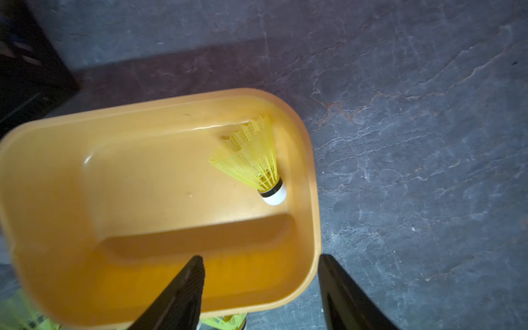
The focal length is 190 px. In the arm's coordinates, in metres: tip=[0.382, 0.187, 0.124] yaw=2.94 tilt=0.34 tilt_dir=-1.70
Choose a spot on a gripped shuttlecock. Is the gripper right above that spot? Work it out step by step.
Gripped shuttlecock: pixel (244, 158)
Going straight down, the gripper lands at: (264, 204)
Offset right in the picture ≈ -0.015 m
Offset up in the picture ≈ 0.046 m
Picture right, in the arm's axes = (cos(yaw), sin(yaw)) = (cos(2.94), sin(2.94)) = (-0.980, 0.200)
Picture up, in the arm's axes = (-sin(yaw), cos(yaw)) = (-0.200, -0.980)
Move = offset right × picture right + offset up × picture up = -0.015 × (-0.980, 0.200) + 0.046 × (-0.200, -0.980) = (0.005, -0.048) m
New position = tip + move = (0.382, 0.187) + (0.005, -0.048) = (0.387, 0.139) m
Length of the move = √(0.005² + (-0.048)²) = 0.048 m
Lined up (within 0.02 m)? 0.048 ≥ 0.02, so no
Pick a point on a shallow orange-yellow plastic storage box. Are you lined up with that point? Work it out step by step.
Shallow orange-yellow plastic storage box: pixel (118, 202)
Going straight down, the gripper lands at: (264, 204)
Offset right in the picture ≈ -0.161 m
Offset up in the picture ≈ -0.005 m
Picture right, in the arm's axes = (cos(yaw), sin(yaw)) = (cos(2.94), sin(2.94)) = (-0.980, 0.200)
Picture up, in the arm's axes = (-sin(yaw), cos(yaw)) = (-0.200, -0.980)
Move = offset right × picture right + offset up × picture up = -0.161 × (-0.980, 0.200) + (-0.005) × (-0.200, -0.980) = (0.159, -0.027) m
New position = tip + move = (0.382, 0.187) + (0.159, -0.027) = (0.541, 0.160) m
Length of the move = √(0.159² + (-0.027)²) = 0.161 m
Lined up (within 0.02 m)? 0.161 ≥ 0.02, so no
